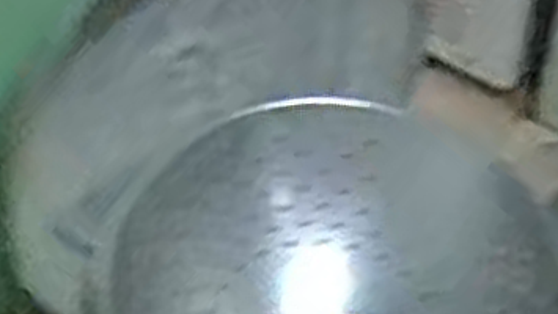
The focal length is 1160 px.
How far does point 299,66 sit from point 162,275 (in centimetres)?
14.5

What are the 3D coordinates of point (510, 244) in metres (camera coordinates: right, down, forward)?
(0.125, 0.047, 0.631)

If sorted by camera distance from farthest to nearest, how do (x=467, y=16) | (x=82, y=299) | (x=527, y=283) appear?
(x=467, y=16) → (x=527, y=283) → (x=82, y=299)

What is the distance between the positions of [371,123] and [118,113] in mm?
148

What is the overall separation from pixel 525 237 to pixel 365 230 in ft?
0.31

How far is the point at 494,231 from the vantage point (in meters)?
0.64

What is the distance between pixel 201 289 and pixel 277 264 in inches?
2.13

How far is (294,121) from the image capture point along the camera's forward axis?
653mm

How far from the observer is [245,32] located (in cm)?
62.2

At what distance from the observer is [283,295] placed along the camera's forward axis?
0.66m

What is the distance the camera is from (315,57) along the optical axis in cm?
66.9

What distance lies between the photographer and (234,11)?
60.7 centimetres

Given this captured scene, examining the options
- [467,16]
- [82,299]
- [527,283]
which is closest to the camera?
[82,299]

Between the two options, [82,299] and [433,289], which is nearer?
[82,299]

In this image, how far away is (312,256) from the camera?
2.187 ft

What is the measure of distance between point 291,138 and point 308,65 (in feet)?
0.15

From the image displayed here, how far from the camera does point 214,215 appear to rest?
0.65m

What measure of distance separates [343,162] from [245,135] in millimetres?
59

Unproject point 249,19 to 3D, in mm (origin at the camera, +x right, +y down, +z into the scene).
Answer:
(-16, -73, 616)

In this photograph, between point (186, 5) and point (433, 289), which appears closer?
point (186, 5)

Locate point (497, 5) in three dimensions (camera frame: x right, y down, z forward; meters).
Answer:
(0.308, -0.214, 1.654)

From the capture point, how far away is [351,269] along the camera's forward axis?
2.185 ft
